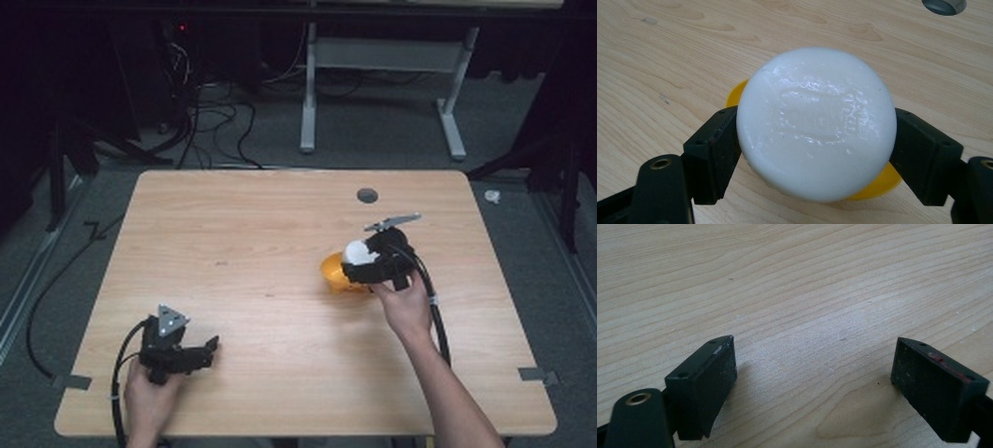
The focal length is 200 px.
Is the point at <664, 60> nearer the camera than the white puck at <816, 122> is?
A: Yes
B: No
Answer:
B
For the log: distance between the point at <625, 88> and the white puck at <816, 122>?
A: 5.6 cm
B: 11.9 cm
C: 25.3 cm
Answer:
C
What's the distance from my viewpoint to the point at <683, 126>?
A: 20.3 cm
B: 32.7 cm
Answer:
A
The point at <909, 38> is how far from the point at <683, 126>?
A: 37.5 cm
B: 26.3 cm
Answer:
B
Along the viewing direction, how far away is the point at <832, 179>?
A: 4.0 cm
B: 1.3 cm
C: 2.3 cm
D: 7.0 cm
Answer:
D
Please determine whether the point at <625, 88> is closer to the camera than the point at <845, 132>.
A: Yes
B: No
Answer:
B
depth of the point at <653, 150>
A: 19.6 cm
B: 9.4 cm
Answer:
A
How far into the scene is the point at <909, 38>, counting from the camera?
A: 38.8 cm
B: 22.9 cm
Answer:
B
